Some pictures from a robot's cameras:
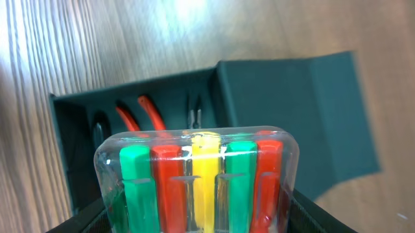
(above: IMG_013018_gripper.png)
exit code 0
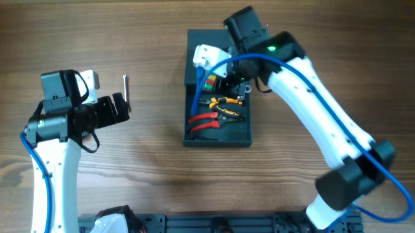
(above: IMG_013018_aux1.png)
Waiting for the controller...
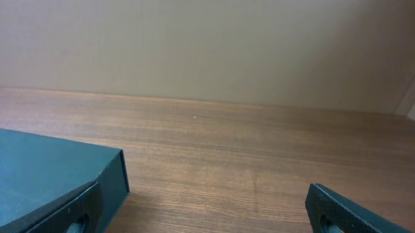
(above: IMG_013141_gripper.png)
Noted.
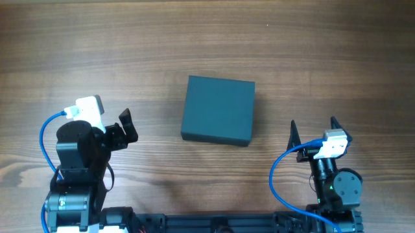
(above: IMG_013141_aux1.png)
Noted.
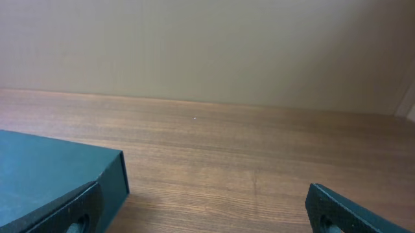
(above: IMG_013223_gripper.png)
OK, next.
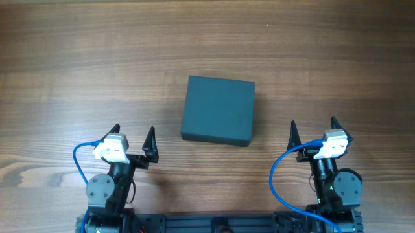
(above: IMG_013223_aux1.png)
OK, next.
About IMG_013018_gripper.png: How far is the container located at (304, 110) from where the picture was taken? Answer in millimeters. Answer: It's about 300 millimeters away.
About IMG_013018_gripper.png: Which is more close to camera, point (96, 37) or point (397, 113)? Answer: Point (96, 37), by the look of it.
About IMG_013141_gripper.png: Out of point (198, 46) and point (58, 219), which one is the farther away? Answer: Point (198, 46) is further away.
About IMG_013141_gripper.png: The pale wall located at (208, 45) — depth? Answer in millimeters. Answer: 560 millimeters or so.
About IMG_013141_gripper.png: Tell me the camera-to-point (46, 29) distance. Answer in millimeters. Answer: I'd estimate 569 millimeters.
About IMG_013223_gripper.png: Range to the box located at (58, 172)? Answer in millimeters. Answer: I'd estimate 241 millimeters.
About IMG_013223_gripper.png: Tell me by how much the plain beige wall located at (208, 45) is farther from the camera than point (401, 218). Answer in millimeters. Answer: 255 millimeters behind.
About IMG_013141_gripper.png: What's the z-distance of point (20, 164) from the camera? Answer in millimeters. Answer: Close to 248 millimeters.
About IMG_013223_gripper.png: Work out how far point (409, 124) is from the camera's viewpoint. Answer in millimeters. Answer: About 569 millimeters from the camera.
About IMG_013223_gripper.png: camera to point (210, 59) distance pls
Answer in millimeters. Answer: Estimated at 577 millimeters.
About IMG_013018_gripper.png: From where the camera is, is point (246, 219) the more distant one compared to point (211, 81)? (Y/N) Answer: N.
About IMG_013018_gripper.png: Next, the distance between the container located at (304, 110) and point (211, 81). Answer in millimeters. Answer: Best guess: 142 millimeters.
